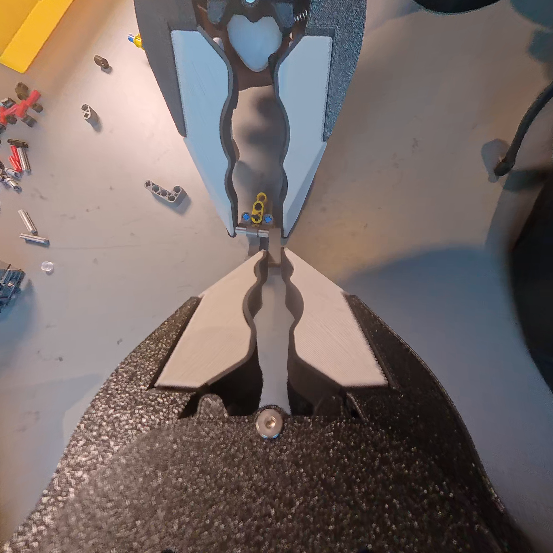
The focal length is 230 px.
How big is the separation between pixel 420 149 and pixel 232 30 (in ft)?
0.484

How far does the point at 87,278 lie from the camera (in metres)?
0.191

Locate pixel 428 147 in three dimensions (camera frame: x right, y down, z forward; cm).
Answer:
(11.5, -9.8, 17.6)

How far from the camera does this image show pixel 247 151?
0.627 ft

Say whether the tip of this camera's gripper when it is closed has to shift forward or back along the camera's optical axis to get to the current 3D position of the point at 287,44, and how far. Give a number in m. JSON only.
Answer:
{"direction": "back", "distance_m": 0.025}

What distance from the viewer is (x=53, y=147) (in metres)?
0.209

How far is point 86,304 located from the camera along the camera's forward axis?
0.618ft

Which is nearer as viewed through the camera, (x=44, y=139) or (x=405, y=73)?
(x=405, y=73)

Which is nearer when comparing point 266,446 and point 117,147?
point 266,446

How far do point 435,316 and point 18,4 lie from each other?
0.405 meters

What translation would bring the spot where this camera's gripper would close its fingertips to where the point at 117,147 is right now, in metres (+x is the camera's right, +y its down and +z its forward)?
(-0.140, -0.098, 0.051)

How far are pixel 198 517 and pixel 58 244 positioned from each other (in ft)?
0.799

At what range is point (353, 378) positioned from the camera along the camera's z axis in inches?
2.59

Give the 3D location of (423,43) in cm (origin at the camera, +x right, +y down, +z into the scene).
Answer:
(11.8, -18.7, 18.6)

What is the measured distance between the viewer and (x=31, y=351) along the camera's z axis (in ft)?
0.616

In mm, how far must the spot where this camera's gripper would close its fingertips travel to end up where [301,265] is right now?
38

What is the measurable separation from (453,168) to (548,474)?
0.208 meters

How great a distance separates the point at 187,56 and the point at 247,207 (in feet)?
0.305

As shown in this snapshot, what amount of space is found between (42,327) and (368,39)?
0.357 m

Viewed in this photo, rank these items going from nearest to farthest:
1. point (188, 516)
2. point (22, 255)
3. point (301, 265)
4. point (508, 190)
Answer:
point (188, 516), point (301, 265), point (508, 190), point (22, 255)

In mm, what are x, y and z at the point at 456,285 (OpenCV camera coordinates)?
(126, 6, 163)

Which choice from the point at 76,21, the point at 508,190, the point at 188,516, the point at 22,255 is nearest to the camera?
the point at 188,516

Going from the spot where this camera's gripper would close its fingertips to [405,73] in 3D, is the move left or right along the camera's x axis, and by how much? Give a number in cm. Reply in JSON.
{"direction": "right", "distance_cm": 10.2}

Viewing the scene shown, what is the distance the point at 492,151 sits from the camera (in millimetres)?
171

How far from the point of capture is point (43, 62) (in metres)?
0.222

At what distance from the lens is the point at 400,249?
0.170m

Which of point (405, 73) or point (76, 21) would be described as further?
point (76, 21)
